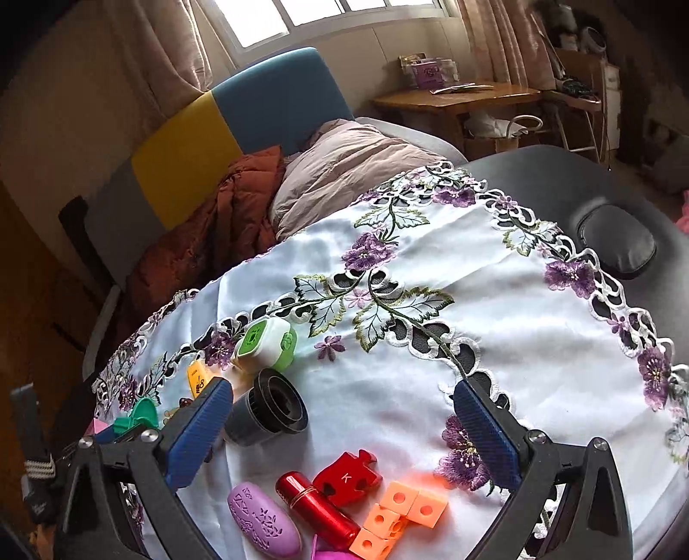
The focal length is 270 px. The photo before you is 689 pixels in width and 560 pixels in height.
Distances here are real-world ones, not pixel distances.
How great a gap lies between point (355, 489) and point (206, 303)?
13.12 inches

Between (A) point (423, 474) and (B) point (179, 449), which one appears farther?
(A) point (423, 474)

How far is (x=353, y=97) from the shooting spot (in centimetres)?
89.2

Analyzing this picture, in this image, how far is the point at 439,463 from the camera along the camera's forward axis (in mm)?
149

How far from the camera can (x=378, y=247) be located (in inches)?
12.03

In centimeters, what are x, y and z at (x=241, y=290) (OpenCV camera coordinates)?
(-14.1, -1.6, 34.9)

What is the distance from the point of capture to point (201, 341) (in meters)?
0.314

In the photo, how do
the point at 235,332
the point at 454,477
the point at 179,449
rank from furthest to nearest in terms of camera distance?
the point at 235,332
the point at 454,477
the point at 179,449

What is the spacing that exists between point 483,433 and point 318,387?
16.6 cm

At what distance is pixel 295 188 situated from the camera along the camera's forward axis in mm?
524

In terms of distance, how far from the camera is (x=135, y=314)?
58.7cm

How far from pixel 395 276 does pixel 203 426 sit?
0.746ft

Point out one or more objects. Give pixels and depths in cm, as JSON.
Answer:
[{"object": "red tube", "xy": [315, 508], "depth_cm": 13.7}]

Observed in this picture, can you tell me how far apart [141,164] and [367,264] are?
0.913 meters

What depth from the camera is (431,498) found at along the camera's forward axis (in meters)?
0.122

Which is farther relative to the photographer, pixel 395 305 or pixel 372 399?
pixel 395 305

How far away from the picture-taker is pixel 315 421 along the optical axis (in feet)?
0.673

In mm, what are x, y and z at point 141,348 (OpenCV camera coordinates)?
(-361, 85, 369)
